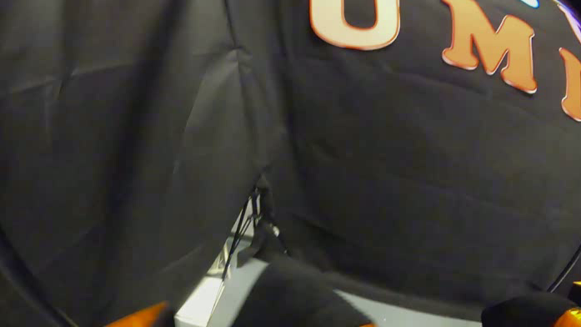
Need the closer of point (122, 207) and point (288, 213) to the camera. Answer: Point (122, 207)
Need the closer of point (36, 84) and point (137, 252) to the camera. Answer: Point (36, 84)
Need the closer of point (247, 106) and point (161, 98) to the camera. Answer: Point (161, 98)
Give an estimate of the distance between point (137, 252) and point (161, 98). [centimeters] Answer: 49.9 centimetres
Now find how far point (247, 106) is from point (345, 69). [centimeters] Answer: 35.5 centimetres
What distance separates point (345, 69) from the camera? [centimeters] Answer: 76.4 centimetres
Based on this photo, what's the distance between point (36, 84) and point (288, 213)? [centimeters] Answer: 99.0 centimetres
